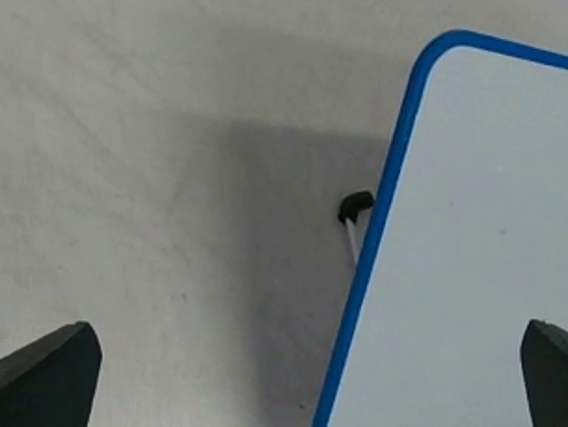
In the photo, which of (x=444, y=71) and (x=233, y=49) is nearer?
(x=444, y=71)

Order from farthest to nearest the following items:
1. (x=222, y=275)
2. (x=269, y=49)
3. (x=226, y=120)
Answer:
(x=269, y=49), (x=226, y=120), (x=222, y=275)

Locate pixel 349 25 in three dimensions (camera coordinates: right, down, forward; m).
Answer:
(0.042, -0.118, 0.468)

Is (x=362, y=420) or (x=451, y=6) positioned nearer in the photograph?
(x=362, y=420)

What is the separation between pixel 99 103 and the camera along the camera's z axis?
1.191ft

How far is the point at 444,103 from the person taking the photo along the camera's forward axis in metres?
0.295

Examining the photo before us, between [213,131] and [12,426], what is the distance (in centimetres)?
29.2

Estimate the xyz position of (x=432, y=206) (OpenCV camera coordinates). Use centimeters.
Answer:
(6.5, -0.3, 31.6)

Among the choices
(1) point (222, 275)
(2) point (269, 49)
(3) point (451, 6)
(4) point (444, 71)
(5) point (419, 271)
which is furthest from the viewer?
(3) point (451, 6)

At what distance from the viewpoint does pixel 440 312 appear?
349 mm

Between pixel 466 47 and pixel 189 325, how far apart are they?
7.05 inches

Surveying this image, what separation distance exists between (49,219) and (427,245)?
0.557 feet

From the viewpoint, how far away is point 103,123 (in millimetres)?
360

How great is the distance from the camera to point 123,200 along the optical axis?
35.4 centimetres

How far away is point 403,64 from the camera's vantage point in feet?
1.592

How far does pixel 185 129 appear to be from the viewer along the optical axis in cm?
38.3

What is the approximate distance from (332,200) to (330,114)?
0.176ft

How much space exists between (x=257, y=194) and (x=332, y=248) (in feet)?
0.176

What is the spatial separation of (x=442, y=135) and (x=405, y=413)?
14.4 cm

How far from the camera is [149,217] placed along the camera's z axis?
358 mm

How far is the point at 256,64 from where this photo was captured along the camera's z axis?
42.0cm

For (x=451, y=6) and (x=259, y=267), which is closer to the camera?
(x=259, y=267)

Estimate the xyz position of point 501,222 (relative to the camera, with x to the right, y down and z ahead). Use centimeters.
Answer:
(10.5, 0.5, 34.9)
